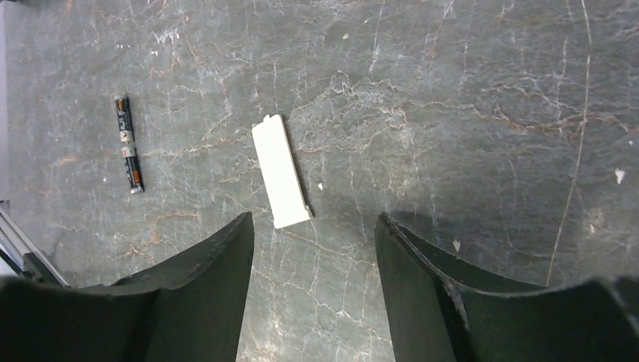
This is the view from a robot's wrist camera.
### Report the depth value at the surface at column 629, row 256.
0.104m

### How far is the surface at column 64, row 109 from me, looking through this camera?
0.381m

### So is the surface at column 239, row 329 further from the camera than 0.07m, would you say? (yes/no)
yes

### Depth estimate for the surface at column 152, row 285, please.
0.068m

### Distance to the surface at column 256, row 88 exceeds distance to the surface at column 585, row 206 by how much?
0.086m

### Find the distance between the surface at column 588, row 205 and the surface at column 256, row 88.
0.168m

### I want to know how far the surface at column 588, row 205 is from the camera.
0.109m

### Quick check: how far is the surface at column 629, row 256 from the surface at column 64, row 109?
0.498m

